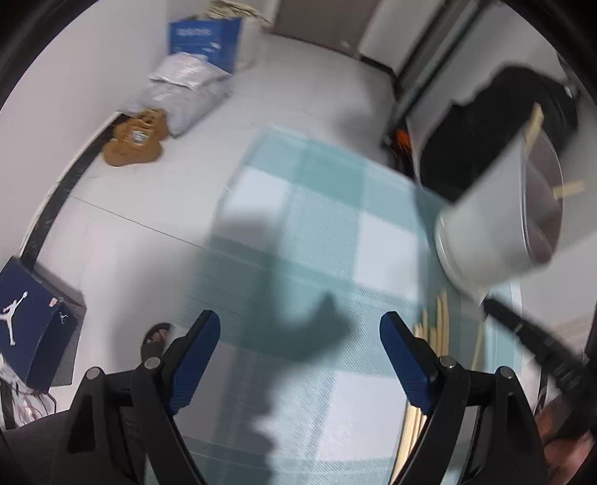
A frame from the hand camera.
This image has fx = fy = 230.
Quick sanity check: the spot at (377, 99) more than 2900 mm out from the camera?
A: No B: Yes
A
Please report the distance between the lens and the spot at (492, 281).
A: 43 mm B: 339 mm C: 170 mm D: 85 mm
C
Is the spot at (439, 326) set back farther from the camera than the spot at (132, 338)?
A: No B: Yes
A
